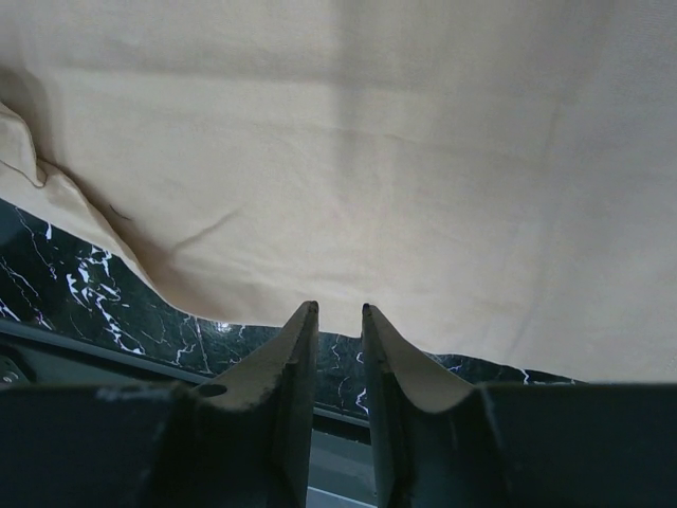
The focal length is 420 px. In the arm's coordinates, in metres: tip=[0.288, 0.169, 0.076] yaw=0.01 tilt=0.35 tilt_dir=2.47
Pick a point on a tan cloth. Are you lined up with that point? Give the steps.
Tan cloth: at (457, 164)
Going straight down, the gripper lands at: (376, 216)
Gap right in the picture ≈ 0.033 m
Gap up in the picture ≈ 0.031 m
Picture right, in the arm's axes = (cos(yaw), sin(yaw)) = (cos(0.01), sin(0.01)) = (1.000, 0.010)
Picture up, in the arm's axes = (-sin(yaw), cos(yaw)) = (-0.010, 1.000)
Move = gap right × picture right + gap up × picture up = 0.033 × (1.000, 0.010) + 0.031 × (-0.010, 1.000) = (0.033, 0.031) m
Target = tip + move = (0.288, 0.169) + (0.033, 0.031) = (0.321, 0.200) m
Distance to move = √(0.033² + 0.031²) = 0.045 m
Lined up (within 0.02 m)? 0.045 ≥ 0.02, so no
